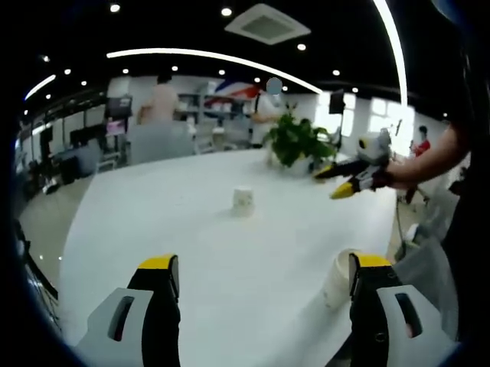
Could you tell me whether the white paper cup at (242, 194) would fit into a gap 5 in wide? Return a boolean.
true
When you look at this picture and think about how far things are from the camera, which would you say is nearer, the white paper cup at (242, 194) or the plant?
the white paper cup
